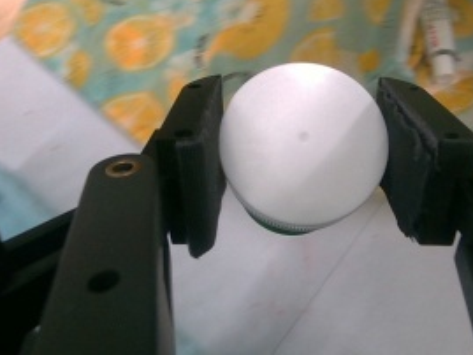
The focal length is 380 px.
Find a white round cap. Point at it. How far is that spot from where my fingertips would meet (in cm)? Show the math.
Where the fingertips would meet: pixel (291, 127), depth ≈ 10.8 cm
White round cap: pixel (303, 136), depth ≈ 8.0 cm
Ahead = object depth − fingertip depth = 8.0 − 10.8 = -2.8 cm
Right of the fingertips ≈ 0.1 cm
Down from the fingertips ≈ 0.3 cm
Total distance = √(ahead² + right² + down²) = √((-2.8)² + 0.1² + 0.3²) = 2.8 cm
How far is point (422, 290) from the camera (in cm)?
23.3
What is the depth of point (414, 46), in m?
0.282
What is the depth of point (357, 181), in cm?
8.1
